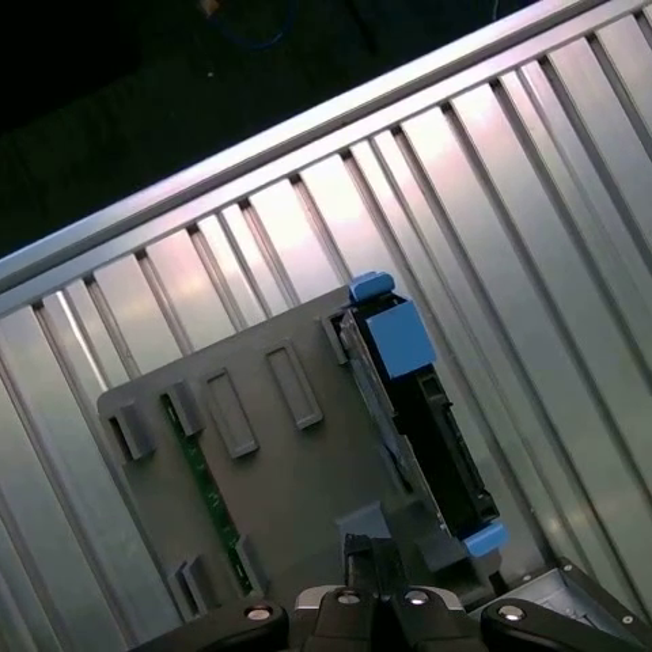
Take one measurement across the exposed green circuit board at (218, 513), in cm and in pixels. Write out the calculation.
Actual span ≈ 13.2 cm
Edge pixels: (169, 397), (251, 590)
Span in the image = √((251 - 169)² + (590 - 397)²) = 210 px
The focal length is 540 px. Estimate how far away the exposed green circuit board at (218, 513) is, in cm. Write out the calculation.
Depth = focal length × actual span / span in the image = 540 × 13.2 / 210 = 33.9 cm
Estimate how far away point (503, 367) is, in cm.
37.1
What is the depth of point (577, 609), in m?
0.328
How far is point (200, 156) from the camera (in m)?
1.183
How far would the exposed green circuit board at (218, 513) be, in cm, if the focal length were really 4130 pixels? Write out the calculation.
Depth = focal length × actual span / span in the image = 4130 × 13.2 / 210 = 259.6 cm
